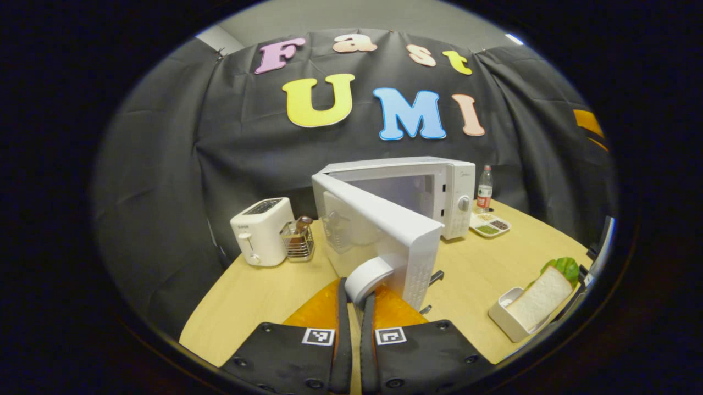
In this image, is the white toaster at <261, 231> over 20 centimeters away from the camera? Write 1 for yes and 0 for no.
1

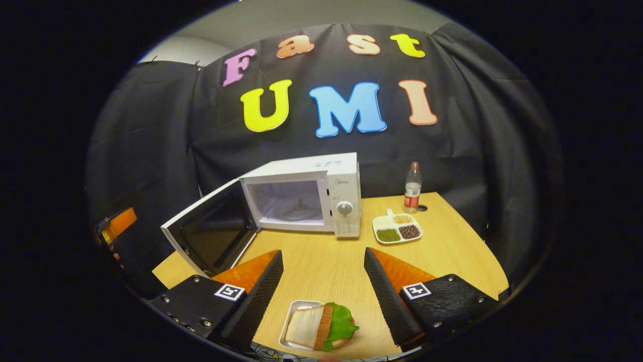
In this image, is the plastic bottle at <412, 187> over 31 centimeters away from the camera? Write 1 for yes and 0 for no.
1

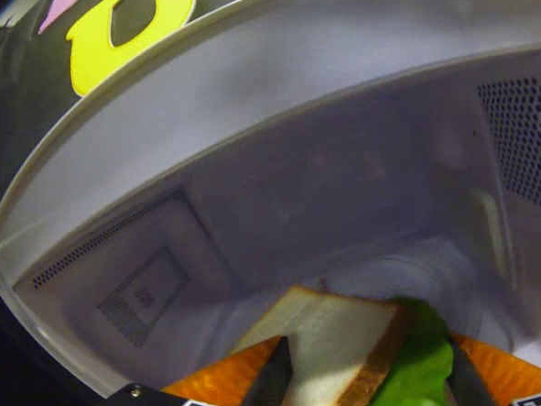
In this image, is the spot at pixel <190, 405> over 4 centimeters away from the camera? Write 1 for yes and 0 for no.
1

